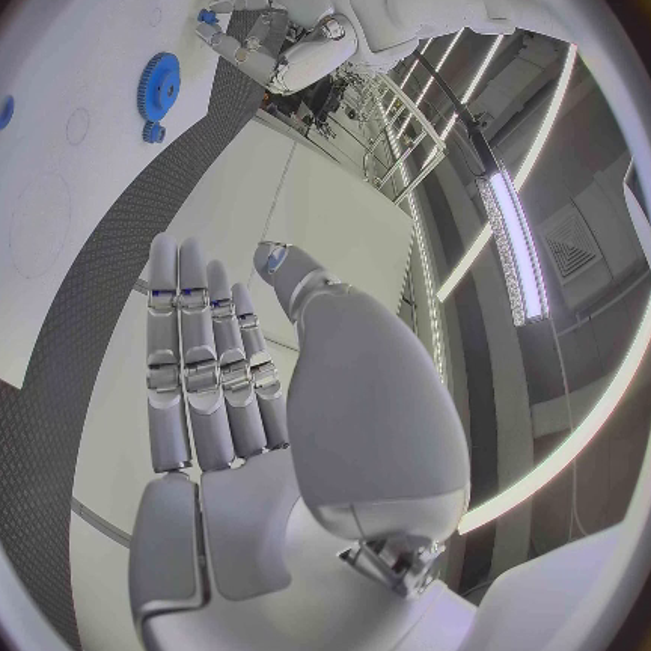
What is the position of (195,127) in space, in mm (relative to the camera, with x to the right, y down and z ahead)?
(-192, -247, 211)

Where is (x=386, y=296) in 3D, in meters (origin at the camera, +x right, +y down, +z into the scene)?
(0.359, -0.137, 1.163)

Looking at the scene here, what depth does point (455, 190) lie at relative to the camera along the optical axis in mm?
2055

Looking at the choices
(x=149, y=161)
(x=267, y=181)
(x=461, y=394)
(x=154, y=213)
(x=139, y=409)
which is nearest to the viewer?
(x=149, y=161)

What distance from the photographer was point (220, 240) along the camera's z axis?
0.829 meters

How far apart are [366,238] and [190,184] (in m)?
0.974

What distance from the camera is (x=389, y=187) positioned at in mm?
2525

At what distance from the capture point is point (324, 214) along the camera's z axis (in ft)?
3.345

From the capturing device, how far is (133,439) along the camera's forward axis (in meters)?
0.578

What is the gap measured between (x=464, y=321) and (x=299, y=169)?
2184 mm

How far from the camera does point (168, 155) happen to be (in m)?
0.180

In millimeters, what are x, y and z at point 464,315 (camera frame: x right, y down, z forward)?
(1636, -91, 2080)

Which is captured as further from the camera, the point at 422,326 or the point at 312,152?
the point at 422,326

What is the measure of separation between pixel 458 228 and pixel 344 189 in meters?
1.805

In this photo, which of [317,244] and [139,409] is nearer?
[139,409]

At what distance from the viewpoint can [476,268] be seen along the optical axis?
193.9 centimetres

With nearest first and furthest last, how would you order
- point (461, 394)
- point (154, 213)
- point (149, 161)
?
1. point (149, 161)
2. point (154, 213)
3. point (461, 394)

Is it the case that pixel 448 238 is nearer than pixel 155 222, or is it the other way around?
pixel 155 222

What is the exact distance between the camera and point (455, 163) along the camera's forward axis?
79.77 inches

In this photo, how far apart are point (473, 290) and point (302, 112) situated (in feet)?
7.460

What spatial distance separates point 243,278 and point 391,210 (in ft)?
3.152

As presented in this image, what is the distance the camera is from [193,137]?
0.729ft

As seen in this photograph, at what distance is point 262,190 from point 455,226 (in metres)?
2.265
